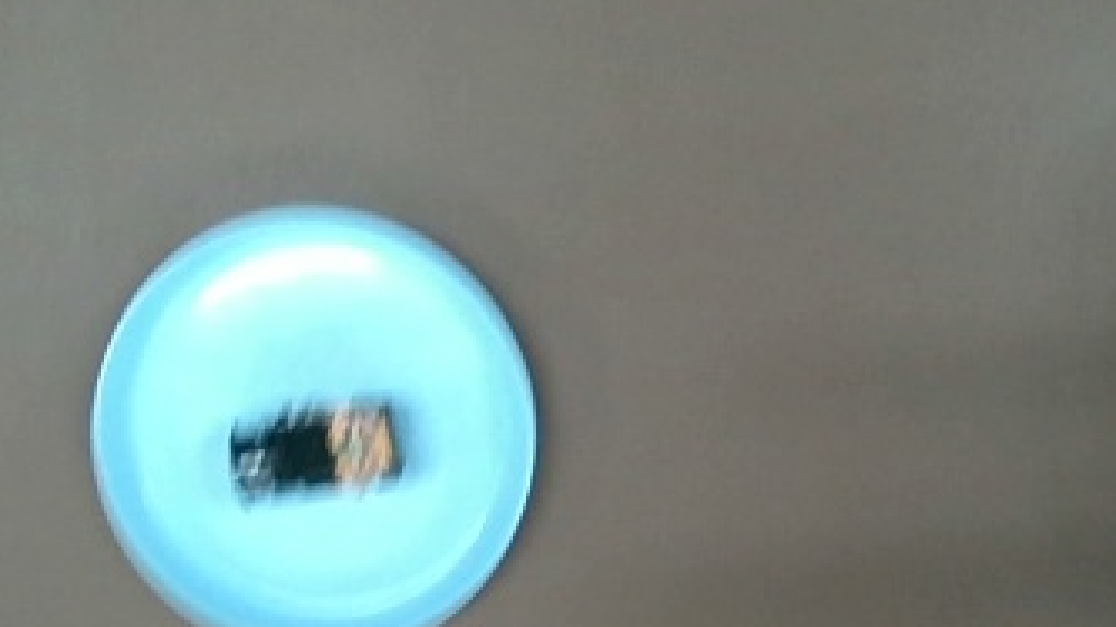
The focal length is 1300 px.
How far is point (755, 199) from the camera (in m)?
0.538
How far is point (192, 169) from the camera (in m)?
0.538
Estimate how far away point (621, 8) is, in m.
0.524
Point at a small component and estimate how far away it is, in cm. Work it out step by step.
Pixel: (323, 444)
Opposite edges: (234, 458), (397, 439)
Span in pixels = sqrt((397 - 234)^2 + (458 - 439)^2) = 164 px
Physical span: about 7.0 cm
Distance = focal length * physical span / span in pixels = 1300 * 7.0 / 164 = 55.5 cm
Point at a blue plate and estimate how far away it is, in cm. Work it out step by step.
Pixel: (293, 310)
Opposite edges: (92, 432), (534, 432)
Span in pixels = 534 - 92 = 442 px
Physical span: about 18.4 cm
Distance = focal length * physical span / span in pixels = 1300 * 18.4 / 442 = 54.1 cm
